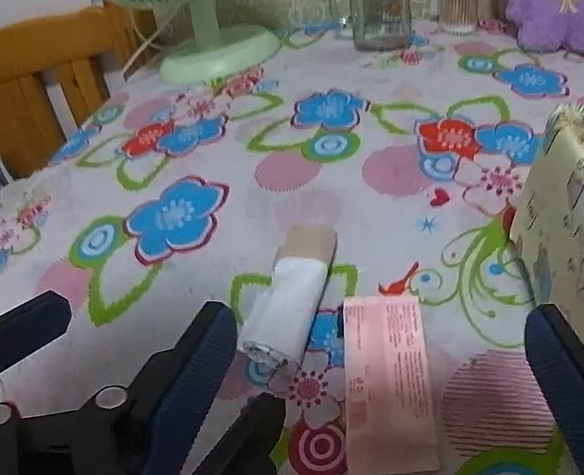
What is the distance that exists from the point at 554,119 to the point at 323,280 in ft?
0.467

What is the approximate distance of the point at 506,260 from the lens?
230 millimetres

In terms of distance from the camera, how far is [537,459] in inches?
5.81

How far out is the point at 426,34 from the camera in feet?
1.699

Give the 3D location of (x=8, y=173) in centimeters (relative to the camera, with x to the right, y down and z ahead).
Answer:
(-66.8, -12.2, 84.7)

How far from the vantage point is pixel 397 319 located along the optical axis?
207 millimetres

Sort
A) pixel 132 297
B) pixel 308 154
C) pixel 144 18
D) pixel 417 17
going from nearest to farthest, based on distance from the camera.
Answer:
1. pixel 132 297
2. pixel 308 154
3. pixel 417 17
4. pixel 144 18

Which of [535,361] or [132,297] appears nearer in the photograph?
[535,361]

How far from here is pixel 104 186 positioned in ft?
1.216

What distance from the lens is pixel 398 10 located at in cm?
44.7

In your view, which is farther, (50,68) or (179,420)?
(50,68)

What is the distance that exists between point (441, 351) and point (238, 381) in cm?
10.2

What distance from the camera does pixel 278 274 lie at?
23.9 cm

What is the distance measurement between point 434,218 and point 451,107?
15.4 centimetres

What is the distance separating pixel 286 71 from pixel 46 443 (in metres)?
0.476

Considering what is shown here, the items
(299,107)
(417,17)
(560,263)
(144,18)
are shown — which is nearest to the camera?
(560,263)

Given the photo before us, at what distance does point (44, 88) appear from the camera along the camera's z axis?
2.462ft

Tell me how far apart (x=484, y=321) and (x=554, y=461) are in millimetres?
82

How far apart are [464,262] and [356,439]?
0.120 meters

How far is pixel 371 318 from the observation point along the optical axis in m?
0.210

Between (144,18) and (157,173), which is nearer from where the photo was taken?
(157,173)

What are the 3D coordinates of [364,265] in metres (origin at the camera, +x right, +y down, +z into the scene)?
(0.042, 0.017, 0.250)

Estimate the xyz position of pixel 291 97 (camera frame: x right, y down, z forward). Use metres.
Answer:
(-0.003, -0.141, 0.429)
